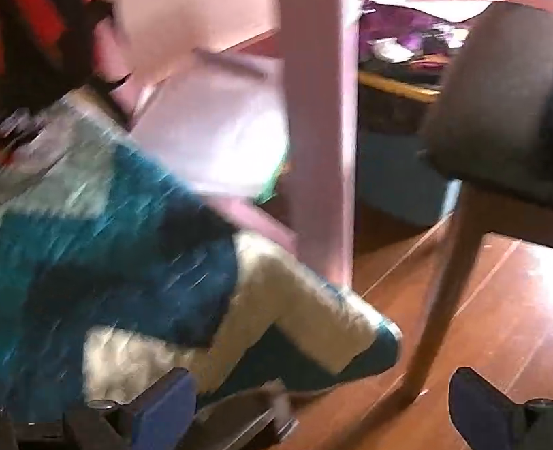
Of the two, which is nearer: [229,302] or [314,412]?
[229,302]

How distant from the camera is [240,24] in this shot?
0.91 meters

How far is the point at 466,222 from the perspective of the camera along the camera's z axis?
1.438 feet

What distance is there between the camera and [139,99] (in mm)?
780

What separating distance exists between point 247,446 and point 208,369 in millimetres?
299

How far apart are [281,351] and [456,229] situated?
0.20 meters

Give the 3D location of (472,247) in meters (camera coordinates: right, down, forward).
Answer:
(0.187, 0.021, 0.460)

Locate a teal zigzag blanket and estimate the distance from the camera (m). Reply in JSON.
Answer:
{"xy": [22, 264], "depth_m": 0.434}

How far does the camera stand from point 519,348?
746 millimetres

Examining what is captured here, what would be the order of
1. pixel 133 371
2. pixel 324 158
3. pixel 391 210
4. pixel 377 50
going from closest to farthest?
pixel 133 371 → pixel 324 158 → pixel 377 50 → pixel 391 210

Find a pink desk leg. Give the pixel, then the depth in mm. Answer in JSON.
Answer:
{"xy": [315, 73], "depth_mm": 390}

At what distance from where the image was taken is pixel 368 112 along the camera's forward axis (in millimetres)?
813

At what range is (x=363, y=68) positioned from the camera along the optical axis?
0.79m

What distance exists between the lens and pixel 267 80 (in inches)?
31.09

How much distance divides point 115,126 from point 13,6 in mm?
204

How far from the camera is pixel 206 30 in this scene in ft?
2.84

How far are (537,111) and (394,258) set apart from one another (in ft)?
1.70

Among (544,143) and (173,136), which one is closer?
(544,143)

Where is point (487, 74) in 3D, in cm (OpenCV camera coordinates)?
(21.3, -15.8, 47.6)

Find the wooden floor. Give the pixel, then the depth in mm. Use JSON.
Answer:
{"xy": [533, 319], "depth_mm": 781}
